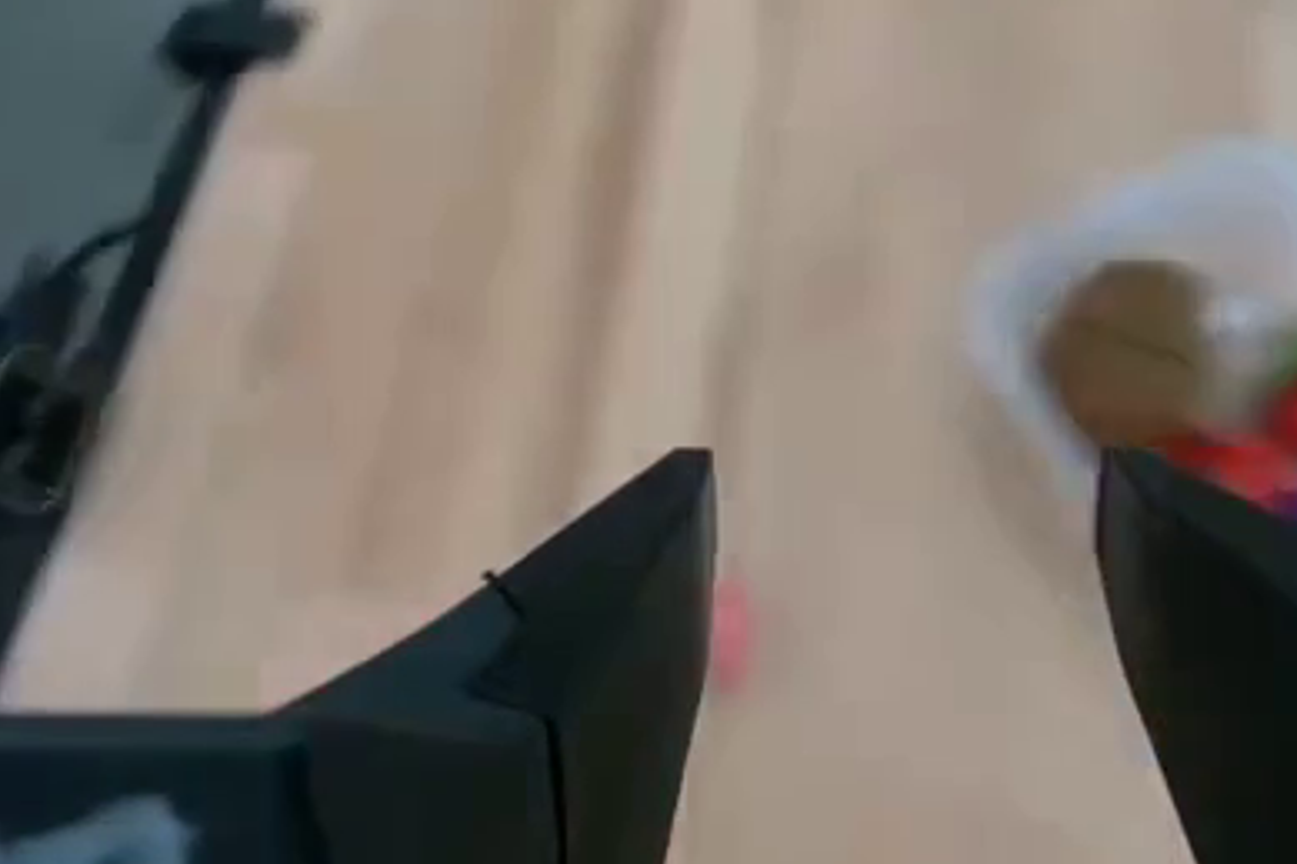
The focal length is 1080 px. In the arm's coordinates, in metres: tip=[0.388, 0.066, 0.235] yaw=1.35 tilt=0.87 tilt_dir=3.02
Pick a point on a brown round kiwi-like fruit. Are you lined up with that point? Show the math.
Brown round kiwi-like fruit: at (1121, 348)
Where the gripper would land if it went straight down: (926, 763)
Error right in the picture ≈ 0.064 m
Error up in the picture ≈ 0.108 m
Picture right, in the arm's axes = (cos(yaw), sin(yaw)) = (cos(1.35), sin(1.35)) = (0.219, 0.976)
Picture up, in the arm's axes = (-sin(yaw), cos(yaw)) = (-0.976, 0.219)
Move = error right · picture right + error up · picture up = 0.064 · (0.219, 0.976) + 0.108 · (-0.976, 0.219) = (-0.091, 0.086) m
Target = tip + move = (0.388, 0.066) + (-0.091, 0.086) = (0.297, 0.152) m
Length of the move = √((-0.091)² + 0.086²) = 0.125 m
Lined up (within 0.02 m)? 0.125 ≥ 0.02, so no
